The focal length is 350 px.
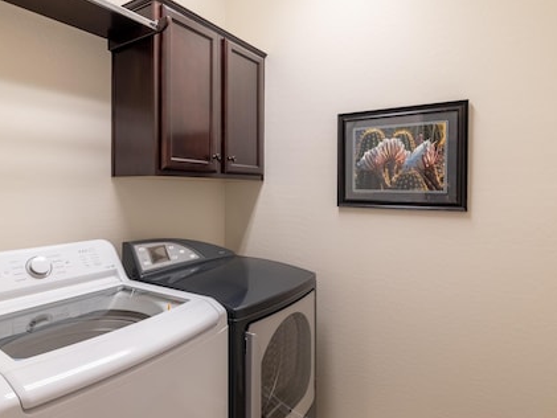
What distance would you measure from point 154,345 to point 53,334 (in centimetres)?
40

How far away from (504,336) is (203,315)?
1.35 meters

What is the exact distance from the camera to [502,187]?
1.62m

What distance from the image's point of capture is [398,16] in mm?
1776

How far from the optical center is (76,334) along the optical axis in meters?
1.11

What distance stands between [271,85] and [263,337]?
1.49 m

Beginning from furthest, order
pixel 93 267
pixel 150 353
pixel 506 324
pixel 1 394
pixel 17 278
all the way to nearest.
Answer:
1. pixel 506 324
2. pixel 93 267
3. pixel 17 278
4. pixel 150 353
5. pixel 1 394

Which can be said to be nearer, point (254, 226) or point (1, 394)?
point (1, 394)

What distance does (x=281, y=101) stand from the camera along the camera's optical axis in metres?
2.13

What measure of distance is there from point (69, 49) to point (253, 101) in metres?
0.99

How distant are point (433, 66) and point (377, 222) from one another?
0.80m

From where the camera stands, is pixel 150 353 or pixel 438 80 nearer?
pixel 150 353

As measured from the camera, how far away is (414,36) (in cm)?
174

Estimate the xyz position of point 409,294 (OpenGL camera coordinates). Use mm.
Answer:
(639, -418, -1833)

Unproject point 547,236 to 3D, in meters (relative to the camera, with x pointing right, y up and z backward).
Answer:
(1.10, -0.11, -1.56)

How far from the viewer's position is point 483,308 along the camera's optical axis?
5.55 ft

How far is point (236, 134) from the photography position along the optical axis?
1921 millimetres

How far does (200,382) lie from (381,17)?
1.86 m

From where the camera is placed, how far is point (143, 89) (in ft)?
5.00

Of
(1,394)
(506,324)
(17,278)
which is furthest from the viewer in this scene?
(506,324)

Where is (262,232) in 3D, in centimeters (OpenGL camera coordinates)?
(-11, -14, -223)

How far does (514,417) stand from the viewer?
167cm

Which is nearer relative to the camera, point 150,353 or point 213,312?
point 150,353
